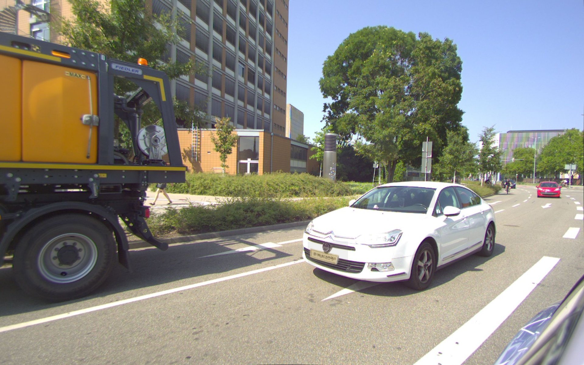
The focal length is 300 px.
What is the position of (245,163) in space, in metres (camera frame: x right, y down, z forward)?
(-4.10, -1.39, 28.79)

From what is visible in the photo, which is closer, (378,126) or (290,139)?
(378,126)

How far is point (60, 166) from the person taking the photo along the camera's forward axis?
367 centimetres

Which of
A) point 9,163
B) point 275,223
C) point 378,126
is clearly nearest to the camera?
point 9,163

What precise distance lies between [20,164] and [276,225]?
21.1ft

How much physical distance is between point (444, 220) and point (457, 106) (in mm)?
32592

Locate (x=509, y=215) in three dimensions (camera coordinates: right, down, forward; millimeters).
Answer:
(9280, 1486, 12641)

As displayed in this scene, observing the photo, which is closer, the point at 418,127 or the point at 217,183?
the point at 217,183

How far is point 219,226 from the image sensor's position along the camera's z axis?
8.28 meters

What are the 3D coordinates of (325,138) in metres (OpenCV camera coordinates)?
(2.69, -2.80, 21.87)

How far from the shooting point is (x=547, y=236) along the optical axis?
790 cm

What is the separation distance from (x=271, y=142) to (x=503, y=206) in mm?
17902

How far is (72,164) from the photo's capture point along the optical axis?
374 cm

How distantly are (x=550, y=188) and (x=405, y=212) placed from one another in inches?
1251

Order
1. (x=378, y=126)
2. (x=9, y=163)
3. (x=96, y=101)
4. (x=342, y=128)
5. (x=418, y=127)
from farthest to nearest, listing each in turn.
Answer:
(x=342, y=128)
(x=418, y=127)
(x=378, y=126)
(x=96, y=101)
(x=9, y=163)

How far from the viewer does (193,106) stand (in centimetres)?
775

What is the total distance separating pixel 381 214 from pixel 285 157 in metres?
26.5

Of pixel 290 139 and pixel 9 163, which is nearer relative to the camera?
pixel 9 163

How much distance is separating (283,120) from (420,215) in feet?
201

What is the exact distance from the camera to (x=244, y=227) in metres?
8.35

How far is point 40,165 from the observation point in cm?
355

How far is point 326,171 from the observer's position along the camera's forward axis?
21.5 metres

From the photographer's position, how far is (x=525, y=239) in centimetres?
748
